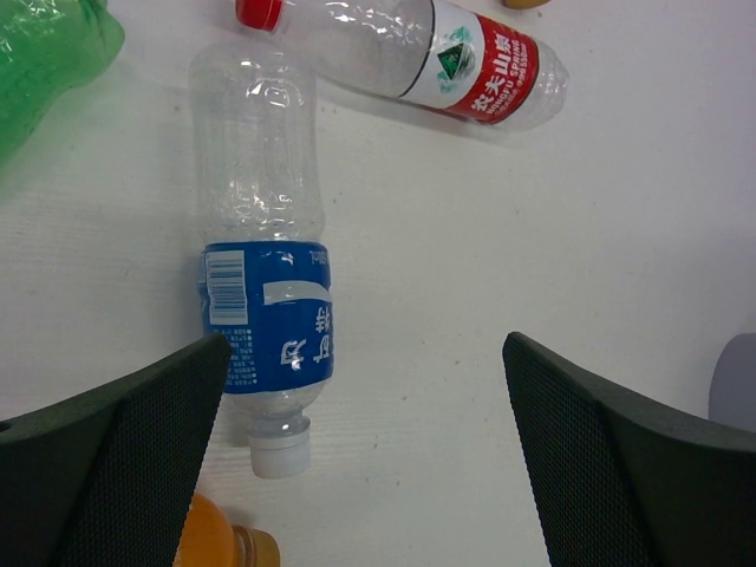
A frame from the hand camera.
**Give the straight-line distance between the blue-labelled bottle at (265, 295) and the tool tip. Measure in cm.**
around 7.6 cm

**distance from camera to the red-labelled bottle at (438, 59) (cm)?**
around 26.8 cm

**Tell me whether the red-labelled bottle at (438, 59) is left or right of the end effector.**
right

